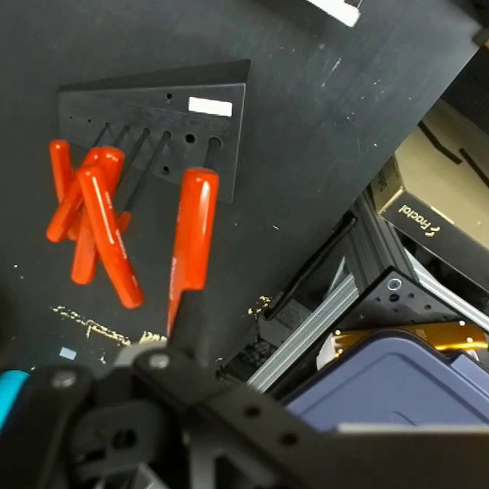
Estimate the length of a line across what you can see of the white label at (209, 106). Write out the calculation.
Actual span ≈ 4.3 cm
Opposite edges: (188, 103), (232, 110)
Apparent span = √((232 − 188)² + (110 − 103)²) = 45 px
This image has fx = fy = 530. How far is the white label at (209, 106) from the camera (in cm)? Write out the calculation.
Distance = focal length × actual span ÷ apparent span = 530 × 4.3 ÷ 45 = 50.6 cm
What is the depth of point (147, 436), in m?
0.115
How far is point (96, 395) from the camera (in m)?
0.111
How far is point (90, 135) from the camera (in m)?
0.560
